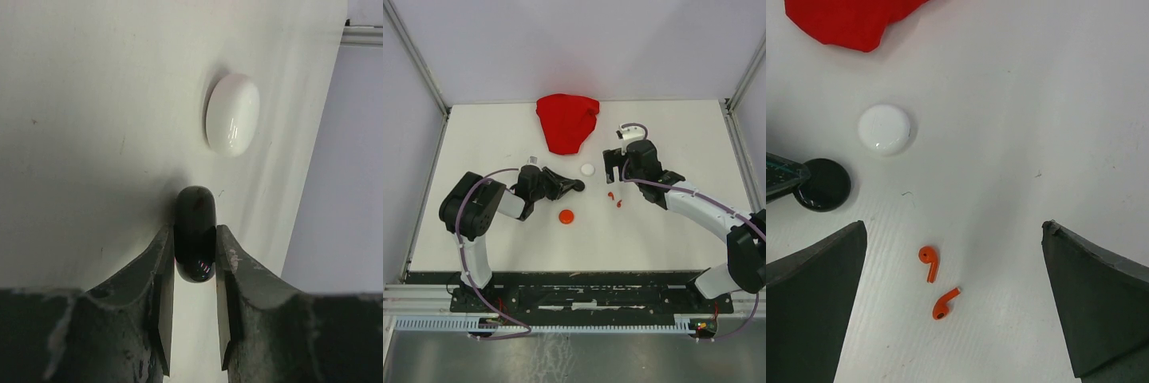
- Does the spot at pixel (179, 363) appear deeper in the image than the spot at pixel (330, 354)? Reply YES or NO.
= YES.
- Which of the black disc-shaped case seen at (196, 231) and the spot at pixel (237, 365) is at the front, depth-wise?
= spot at pixel (237, 365)
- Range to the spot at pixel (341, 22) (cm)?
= 58.9
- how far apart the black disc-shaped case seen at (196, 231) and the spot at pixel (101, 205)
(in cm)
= 4.2
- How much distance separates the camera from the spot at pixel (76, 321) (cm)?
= 3.5
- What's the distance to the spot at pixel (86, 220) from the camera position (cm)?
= 11.3
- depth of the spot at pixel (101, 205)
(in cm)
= 11.7
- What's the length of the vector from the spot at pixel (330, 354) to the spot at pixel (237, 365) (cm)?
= 5.9
